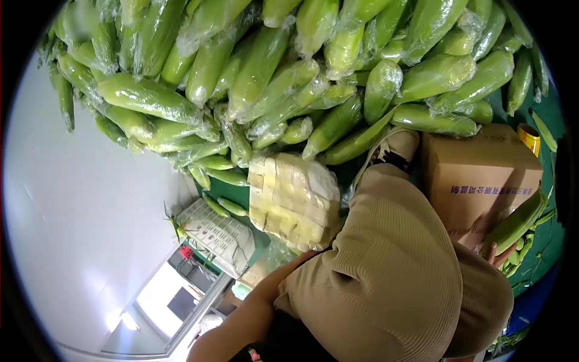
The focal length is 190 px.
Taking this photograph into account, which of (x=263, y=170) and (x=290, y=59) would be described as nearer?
(x=290, y=59)

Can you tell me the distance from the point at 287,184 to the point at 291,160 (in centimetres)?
7.8

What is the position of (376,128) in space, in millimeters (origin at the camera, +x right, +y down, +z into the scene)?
(193, -113, 356)

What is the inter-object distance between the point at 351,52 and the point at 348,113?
6.57 inches

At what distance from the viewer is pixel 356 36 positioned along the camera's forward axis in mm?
196

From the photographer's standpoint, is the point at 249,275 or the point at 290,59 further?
the point at 249,275

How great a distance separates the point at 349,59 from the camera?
223 mm

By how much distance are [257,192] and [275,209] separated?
0.08 meters

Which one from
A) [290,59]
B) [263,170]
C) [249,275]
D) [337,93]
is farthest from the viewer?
[249,275]

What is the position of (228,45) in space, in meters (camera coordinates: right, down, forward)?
(-0.089, -0.203, 0.213)

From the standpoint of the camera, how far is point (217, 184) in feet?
3.58

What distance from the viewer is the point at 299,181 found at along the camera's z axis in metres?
0.51

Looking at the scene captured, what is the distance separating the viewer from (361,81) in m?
0.31

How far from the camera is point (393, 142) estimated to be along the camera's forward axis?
380 millimetres

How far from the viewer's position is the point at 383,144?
403 millimetres

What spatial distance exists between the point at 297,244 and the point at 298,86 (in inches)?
18.33

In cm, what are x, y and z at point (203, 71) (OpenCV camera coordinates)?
(-13.3, -17.3, 23.5)

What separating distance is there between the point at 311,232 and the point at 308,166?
0.647 ft

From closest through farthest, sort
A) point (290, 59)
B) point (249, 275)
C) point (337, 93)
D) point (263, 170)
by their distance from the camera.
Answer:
1. point (290, 59)
2. point (337, 93)
3. point (263, 170)
4. point (249, 275)

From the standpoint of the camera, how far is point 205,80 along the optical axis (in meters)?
0.25

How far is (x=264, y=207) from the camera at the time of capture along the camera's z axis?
2.010 feet

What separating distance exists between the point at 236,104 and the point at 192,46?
0.419 feet
